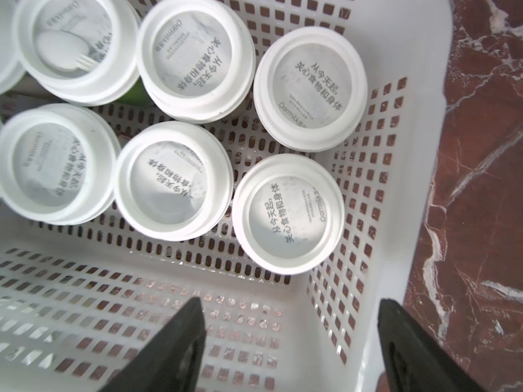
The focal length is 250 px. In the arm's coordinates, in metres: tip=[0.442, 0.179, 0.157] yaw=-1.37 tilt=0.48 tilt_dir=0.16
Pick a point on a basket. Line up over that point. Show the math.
Basket: pixel (418, 109)
Where the gripper would land: (289, 259)
Error right in the image ≈ 0.067 m
Error up in the image ≈ 0.082 m
Image right, in the arm's axes = (cos(yaw), sin(yaw)) = (cos(-1.37), sin(-1.37)) = (0.199, -0.980)
Image up, in the arm's axes = (-sin(yaw), cos(yaw)) = (0.980, 0.199)
Move = error right × image right + error up × image up = 0.067 × (0.199, -0.980) + 0.082 × (0.980, 0.199) = (0.094, -0.049) m
Goal = tip + move = (0.442, 0.179) + (0.094, -0.049) = (0.536, 0.130) m
Distance to move = √(0.094² + (-0.049)²) = 0.106 m
Already lined up (within 0.02 m)? 0.106 ≥ 0.02, so no
